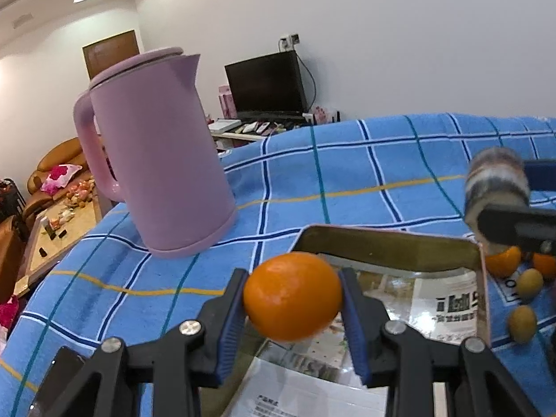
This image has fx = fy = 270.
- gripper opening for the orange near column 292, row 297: 0.037 m
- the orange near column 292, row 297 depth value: 0.091 m
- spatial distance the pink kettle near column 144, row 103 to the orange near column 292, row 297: 0.233 m
